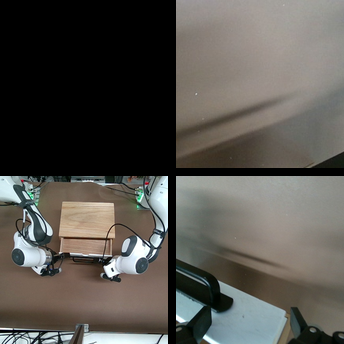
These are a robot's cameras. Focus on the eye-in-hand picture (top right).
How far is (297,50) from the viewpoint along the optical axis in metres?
0.362

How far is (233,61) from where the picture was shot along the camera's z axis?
30.7cm

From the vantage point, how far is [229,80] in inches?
12.18

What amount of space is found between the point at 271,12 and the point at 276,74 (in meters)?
0.068

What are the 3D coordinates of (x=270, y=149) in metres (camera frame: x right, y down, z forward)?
(0.012, 0.080, 0.377)

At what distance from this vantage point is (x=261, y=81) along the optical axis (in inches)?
13.34

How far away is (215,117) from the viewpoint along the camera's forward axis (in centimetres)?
30.9

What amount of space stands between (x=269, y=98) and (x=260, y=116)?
0.022 meters

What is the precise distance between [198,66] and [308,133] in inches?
7.75

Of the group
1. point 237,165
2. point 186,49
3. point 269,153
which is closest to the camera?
point 186,49

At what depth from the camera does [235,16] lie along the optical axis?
0.969ft

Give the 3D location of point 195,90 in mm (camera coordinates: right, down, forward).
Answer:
(-60, 6, 286)

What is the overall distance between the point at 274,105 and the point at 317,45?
0.287ft

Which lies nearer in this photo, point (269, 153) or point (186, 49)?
point (186, 49)

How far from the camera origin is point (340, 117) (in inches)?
17.78

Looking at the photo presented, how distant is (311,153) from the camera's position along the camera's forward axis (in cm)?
43.2

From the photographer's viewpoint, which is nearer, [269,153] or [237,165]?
[237,165]

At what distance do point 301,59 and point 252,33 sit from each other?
80 millimetres

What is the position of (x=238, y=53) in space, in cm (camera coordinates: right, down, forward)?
(-2.2, -3.0, 30.9)

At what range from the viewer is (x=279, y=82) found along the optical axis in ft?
1.169

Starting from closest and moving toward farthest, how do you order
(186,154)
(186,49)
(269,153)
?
(186,49)
(186,154)
(269,153)

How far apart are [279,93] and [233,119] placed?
0.066 metres

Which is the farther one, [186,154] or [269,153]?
[269,153]
